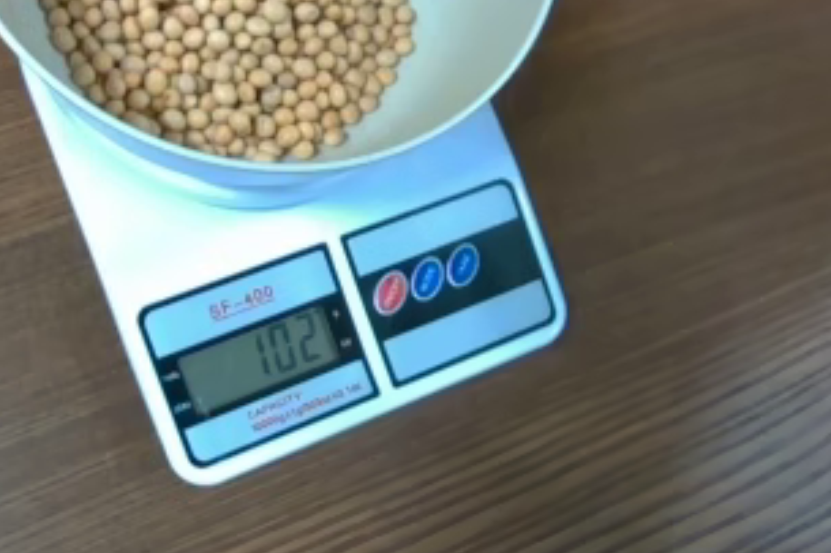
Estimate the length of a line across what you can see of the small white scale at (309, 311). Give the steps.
Actual span ≈ 14.9 cm
Edges: (104, 286), (503, 139)
Span in the image = sqrt((503 - 104)^2 + (286 - 139)^2) = 425 px
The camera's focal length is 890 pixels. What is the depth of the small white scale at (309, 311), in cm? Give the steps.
Distance = focal length * actual span / span in the image = 890 * 14.9 / 425 = 31.2 cm
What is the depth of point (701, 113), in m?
0.366
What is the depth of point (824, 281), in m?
0.365
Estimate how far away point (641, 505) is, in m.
0.332
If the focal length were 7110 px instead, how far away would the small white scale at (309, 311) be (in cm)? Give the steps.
Distance = focal length * actual span / span in the image = 7110 * 14.9 / 425 = 249.3 cm
